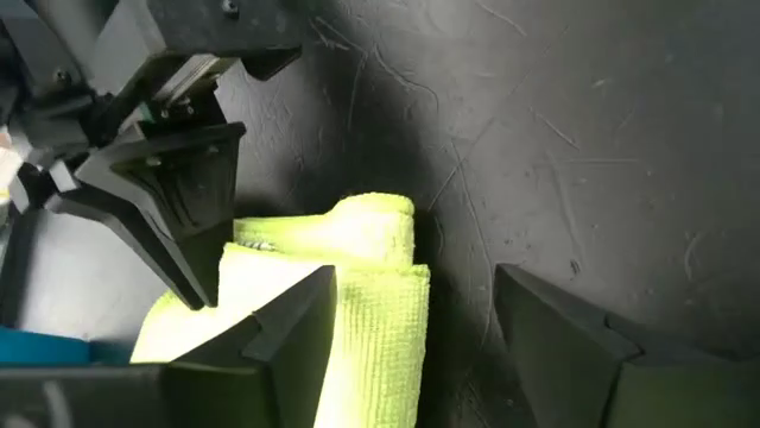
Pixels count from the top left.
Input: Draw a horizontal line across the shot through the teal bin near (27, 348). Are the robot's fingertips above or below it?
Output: In the shot, the robot's fingertips are above the teal bin near (27, 348).
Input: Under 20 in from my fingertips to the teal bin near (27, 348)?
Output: yes
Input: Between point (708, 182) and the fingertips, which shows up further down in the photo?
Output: The fingertips are further down in the photo.
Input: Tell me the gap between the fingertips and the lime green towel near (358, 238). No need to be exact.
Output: Around 3 cm, I'd say.
